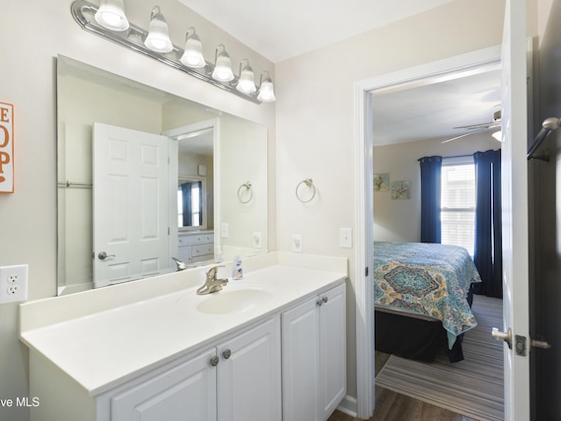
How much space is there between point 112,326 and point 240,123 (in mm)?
1392

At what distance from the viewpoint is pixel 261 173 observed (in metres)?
2.17

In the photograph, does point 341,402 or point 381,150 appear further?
point 381,150

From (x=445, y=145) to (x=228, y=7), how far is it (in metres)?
4.56

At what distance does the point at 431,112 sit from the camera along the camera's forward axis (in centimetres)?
377

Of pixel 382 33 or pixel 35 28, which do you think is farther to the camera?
pixel 382 33

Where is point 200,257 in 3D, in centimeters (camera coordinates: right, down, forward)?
(-46, 27, 173)

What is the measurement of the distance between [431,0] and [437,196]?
13.3ft

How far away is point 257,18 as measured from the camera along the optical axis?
5.63 ft

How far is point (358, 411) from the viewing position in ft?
6.26

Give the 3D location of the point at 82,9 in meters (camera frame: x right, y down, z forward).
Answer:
(-0.77, -0.78, 1.14)

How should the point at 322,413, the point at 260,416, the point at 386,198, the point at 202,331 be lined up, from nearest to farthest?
1. the point at 202,331
2. the point at 260,416
3. the point at 322,413
4. the point at 386,198

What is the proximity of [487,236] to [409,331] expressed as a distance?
9.42ft

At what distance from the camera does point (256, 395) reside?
3.99 ft

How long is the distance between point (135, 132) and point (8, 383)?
42.2 inches

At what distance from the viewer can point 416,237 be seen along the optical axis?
17.6 feet

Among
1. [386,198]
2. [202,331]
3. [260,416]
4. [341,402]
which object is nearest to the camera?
[202,331]

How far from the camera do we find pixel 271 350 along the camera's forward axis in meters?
1.30

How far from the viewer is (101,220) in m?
1.28

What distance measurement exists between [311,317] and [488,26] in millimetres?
1680

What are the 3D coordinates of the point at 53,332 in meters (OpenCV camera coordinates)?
(-0.79, 0.43, 1.03)

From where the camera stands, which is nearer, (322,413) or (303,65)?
(322,413)

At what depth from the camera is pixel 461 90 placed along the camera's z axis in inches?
120
